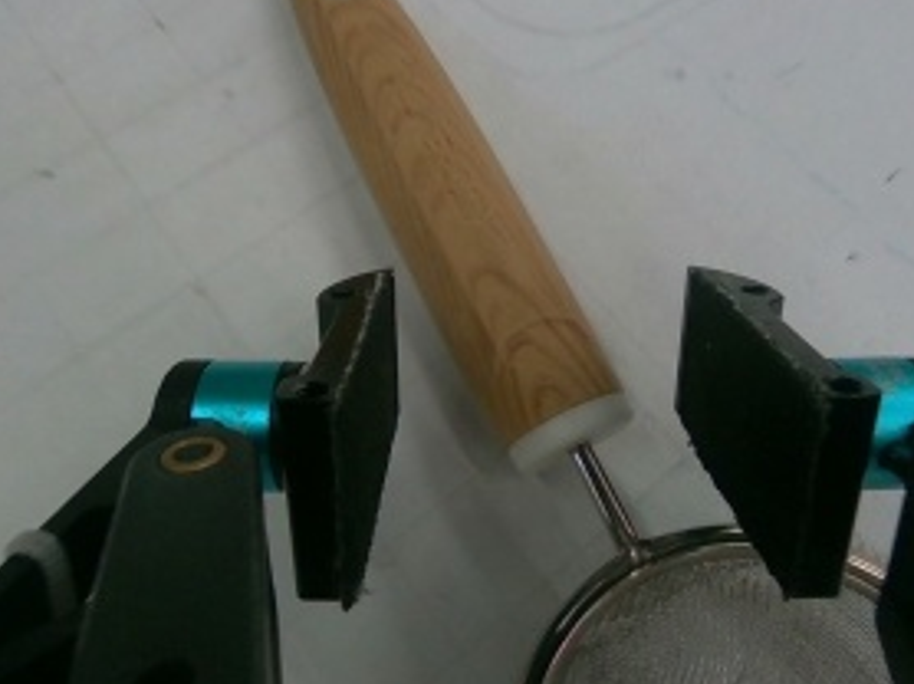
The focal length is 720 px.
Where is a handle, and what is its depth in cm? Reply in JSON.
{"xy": [521, 340], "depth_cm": 10.7}
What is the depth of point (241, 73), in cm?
14.8
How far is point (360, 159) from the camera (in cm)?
13.2
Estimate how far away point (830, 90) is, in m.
0.150
